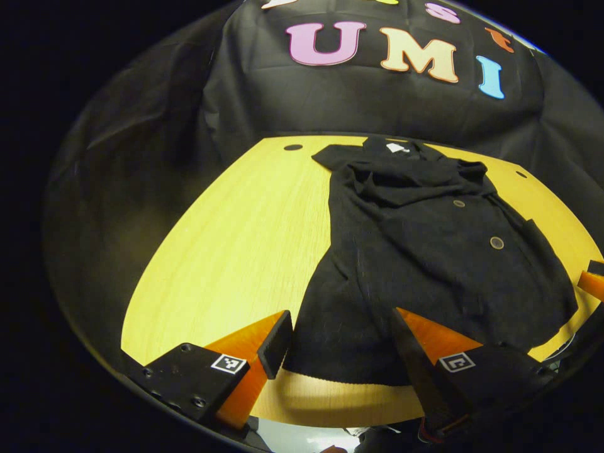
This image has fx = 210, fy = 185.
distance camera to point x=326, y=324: 0.148 meters
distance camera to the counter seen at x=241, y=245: 0.239 meters
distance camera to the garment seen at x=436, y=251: 0.167 meters
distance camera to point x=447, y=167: 0.289 meters
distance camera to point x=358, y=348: 0.126 meters
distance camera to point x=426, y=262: 0.163 meters
